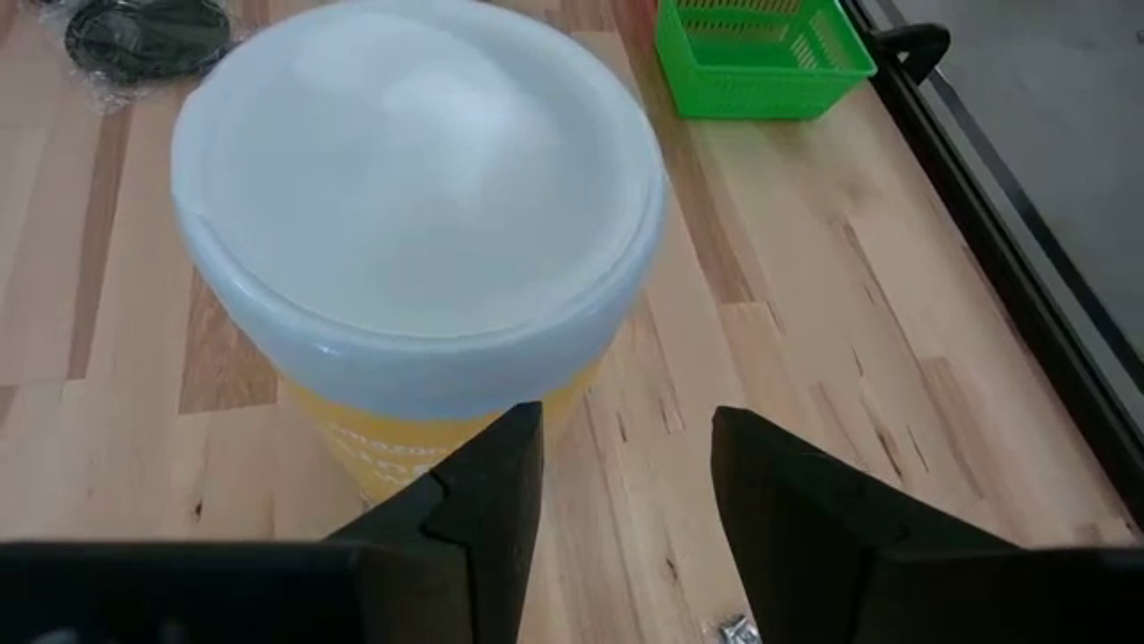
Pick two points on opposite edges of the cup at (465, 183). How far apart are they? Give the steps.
True size ≈ 10.4 cm
Edges: (253, 339), (613, 75)
Size in the image = √((613 − 253)² + (339 − 75)²) = 446 px
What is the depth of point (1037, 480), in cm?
35.9
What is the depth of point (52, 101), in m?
0.37
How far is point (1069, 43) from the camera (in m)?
2.35
